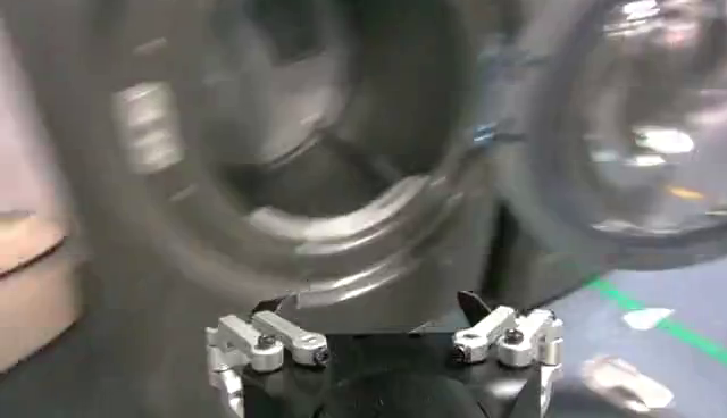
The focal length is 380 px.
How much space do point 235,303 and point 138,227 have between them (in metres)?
0.157

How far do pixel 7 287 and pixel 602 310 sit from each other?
1375 mm

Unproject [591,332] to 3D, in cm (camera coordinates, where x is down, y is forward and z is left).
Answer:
(30.1, 94.7, -57.7)

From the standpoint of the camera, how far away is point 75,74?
35.4 cm

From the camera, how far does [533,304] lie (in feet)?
3.217

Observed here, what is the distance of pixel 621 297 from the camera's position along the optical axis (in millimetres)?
1068

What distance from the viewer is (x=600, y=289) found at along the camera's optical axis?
1101mm

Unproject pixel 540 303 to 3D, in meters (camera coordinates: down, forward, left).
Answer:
(0.241, 1.000, -0.470)

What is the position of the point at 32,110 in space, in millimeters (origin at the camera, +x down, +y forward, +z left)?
(-101, 365, 326)

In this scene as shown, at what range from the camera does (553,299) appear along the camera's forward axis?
102.5 cm

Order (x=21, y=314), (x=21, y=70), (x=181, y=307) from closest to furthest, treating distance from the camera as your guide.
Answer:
(x=21, y=70)
(x=181, y=307)
(x=21, y=314)

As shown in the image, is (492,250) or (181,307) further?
(492,250)

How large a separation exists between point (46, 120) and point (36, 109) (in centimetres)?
1.2

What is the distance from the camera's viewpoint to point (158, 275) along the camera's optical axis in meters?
0.455

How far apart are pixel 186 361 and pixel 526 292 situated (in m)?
0.766

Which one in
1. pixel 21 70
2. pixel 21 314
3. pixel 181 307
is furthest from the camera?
pixel 21 314

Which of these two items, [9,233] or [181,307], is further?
[9,233]

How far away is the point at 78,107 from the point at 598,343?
1.102m

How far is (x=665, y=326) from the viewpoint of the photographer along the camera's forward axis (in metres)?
0.971

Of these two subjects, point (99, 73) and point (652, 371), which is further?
point (652, 371)

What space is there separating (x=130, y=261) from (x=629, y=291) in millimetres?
1254

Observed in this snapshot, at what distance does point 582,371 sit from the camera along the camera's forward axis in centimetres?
84.0

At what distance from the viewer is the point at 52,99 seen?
0.360 m
